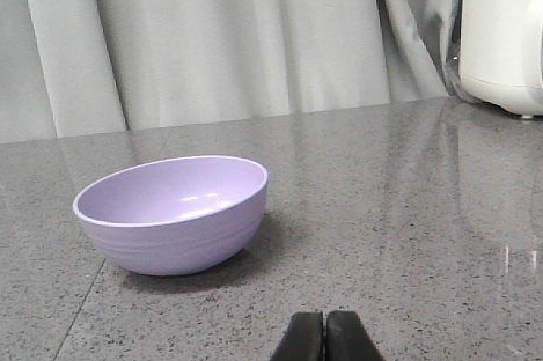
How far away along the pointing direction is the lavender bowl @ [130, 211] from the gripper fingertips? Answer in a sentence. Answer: The along-axis distance from the fingertips to the lavender bowl @ [130, 211] works out to 31.6 cm.
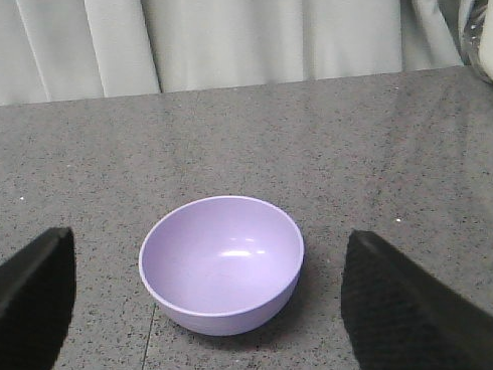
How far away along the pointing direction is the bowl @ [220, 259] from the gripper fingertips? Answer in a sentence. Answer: The along-axis distance from the fingertips to the bowl @ [220, 259] works out to 28.1 cm.
